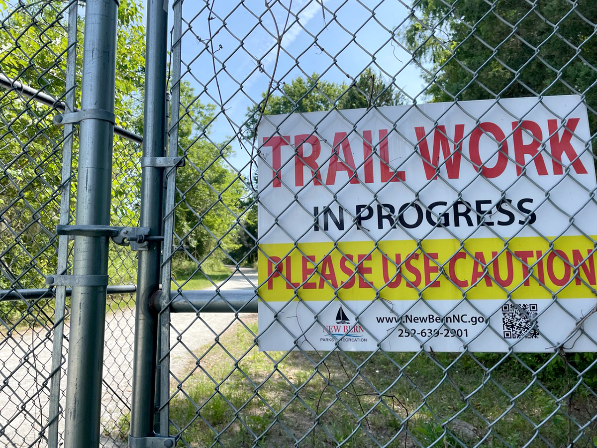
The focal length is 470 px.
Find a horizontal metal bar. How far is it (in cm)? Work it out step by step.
Position in the image: (213, 301)
Endpoints: (170, 301), (257, 301)
Span in pixels = 257 - 170 = 87 px
Physical span: about 17.0 cm
Distance = focal length * physical span / span in pixels = 470 * 17.0 / 87 = 91.8 cm
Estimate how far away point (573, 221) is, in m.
0.876
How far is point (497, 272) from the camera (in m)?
0.888
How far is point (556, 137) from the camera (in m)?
0.897
